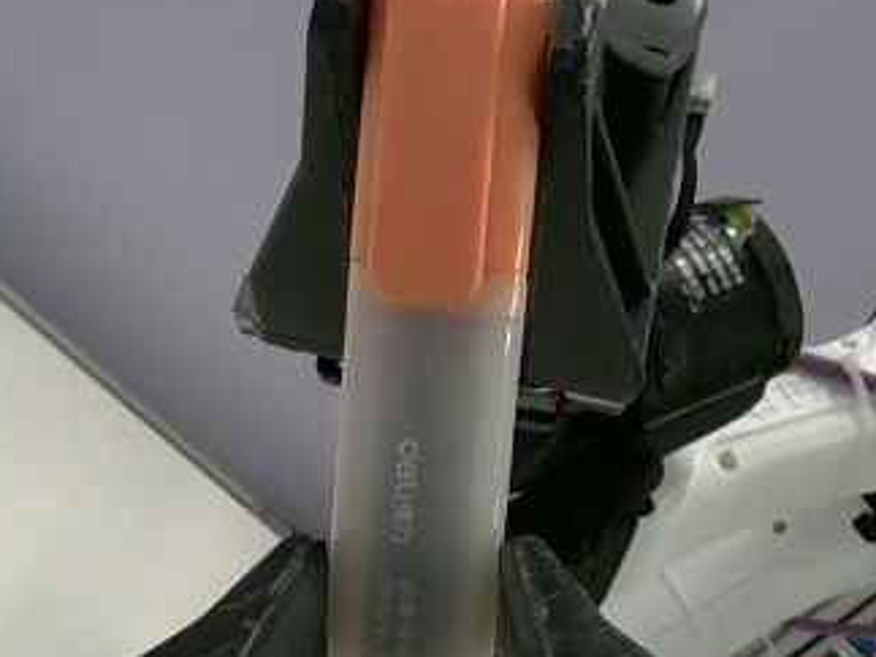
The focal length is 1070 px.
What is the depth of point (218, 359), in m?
0.787
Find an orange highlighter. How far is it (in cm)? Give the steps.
Location: (456, 14)
Edge pixels: (343, 382), (513, 398)
Size in pixels = sqrt((513 - 343)^2 + (398 - 382)^2) = 171 px
Real size ≈ 2.3 cm
Depth = focal length * real size / size in pixels = 1070 * 2.3 / 171 = 14.4 cm
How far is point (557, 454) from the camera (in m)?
0.315
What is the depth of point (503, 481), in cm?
15.0
